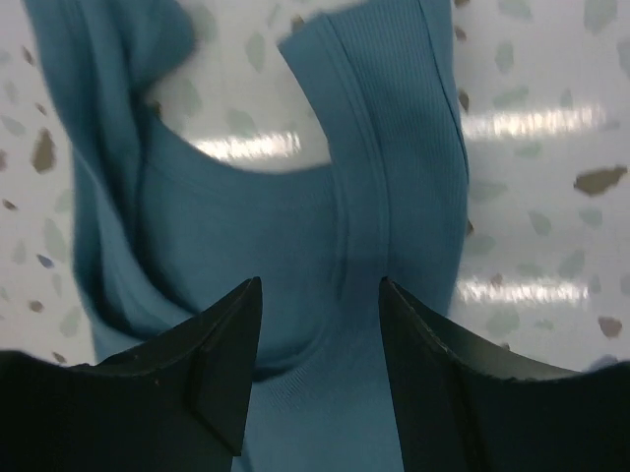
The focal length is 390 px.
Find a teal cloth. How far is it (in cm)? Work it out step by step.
Location: (175, 225)
Endpoints: (74, 236), (464, 236)
Size in pixels = 464 - 74 = 390 px
True size ≈ 19.2 cm
Distance = focal length * true size / size in pixels = 390 * 19.2 / 390 = 19.2 cm
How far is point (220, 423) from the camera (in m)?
0.090
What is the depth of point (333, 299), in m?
0.190
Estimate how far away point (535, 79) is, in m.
0.156
